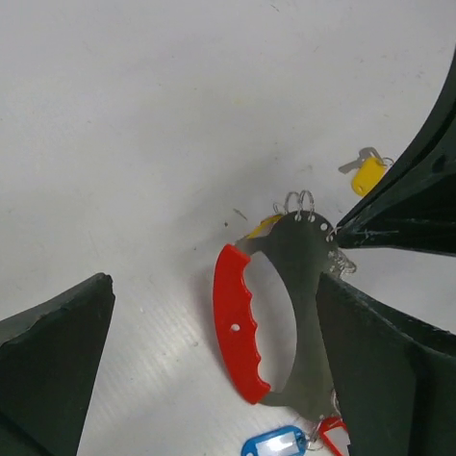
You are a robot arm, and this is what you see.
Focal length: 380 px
If the gripper must avoid moving toward the yellow tag at (x=370, y=173), should it shift right or left in the camera image?
Answer: left
Suppose each object is pasted where the other one was. Is the blue tag at (x=285, y=444) now to the left or right of the yellow tag at (x=370, y=173)?
Answer: right
